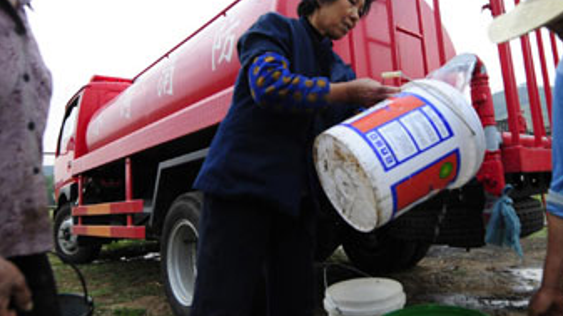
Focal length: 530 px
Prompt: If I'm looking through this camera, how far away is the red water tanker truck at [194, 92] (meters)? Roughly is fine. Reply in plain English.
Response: Around 3.9 m.

